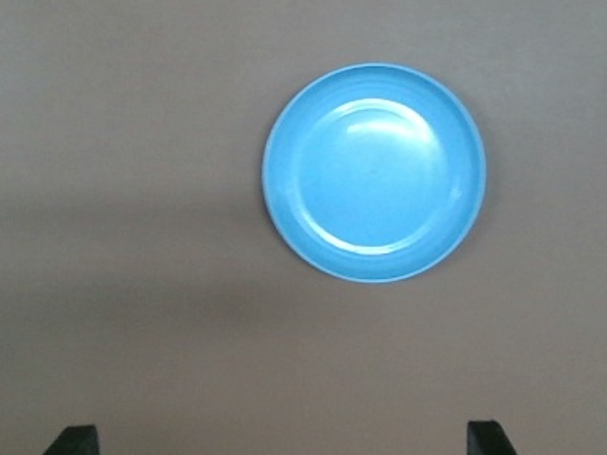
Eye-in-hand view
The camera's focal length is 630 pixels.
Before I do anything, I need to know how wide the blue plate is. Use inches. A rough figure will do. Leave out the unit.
8

